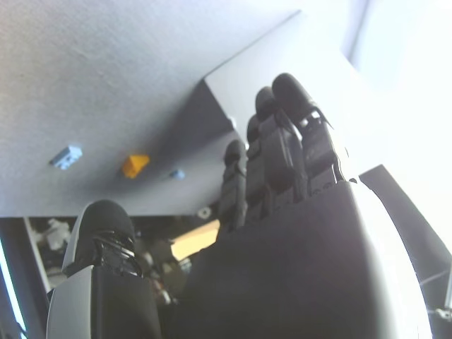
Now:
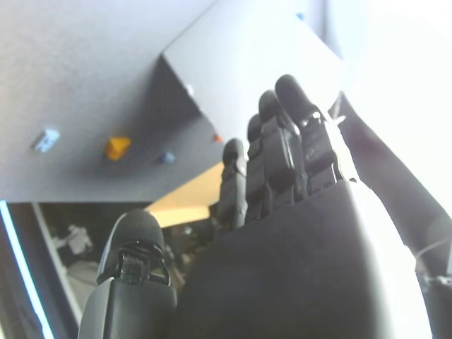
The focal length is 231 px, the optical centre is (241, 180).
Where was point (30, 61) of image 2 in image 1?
[72, 80]
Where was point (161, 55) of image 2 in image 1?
[202, 80]
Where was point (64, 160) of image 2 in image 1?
[79, 176]
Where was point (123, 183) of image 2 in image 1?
[130, 197]
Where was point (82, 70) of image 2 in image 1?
[122, 91]
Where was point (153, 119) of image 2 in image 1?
[176, 139]
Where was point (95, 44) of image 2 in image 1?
[142, 66]
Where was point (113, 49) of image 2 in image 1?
[158, 72]
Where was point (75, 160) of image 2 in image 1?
[90, 176]
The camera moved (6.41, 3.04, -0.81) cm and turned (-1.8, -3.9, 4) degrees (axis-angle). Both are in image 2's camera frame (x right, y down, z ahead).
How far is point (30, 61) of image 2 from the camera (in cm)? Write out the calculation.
In image 1: (72, 80)
Lens distortion: too large to triangulate
Depth by eye ~ 22.3 cm
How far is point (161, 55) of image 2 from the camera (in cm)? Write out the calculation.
In image 1: (202, 80)
Lens distortion: small
Without the rotation = (202, 80) rotated by (1.8, 3.9, -4) degrees = (210, 75)
Disparity in x = 210 - 161 = 49 px
Pixels from centre = 210 - 241 = -31 px
Depth = (focal length * move right - pixels from centre * move ahead) / disparity = (231 * 6.41 - (-31) * (-0.81)) / 49 = (1480.71 - 25.11) / 49 = 1455.6 / 49 = 29.7 cm
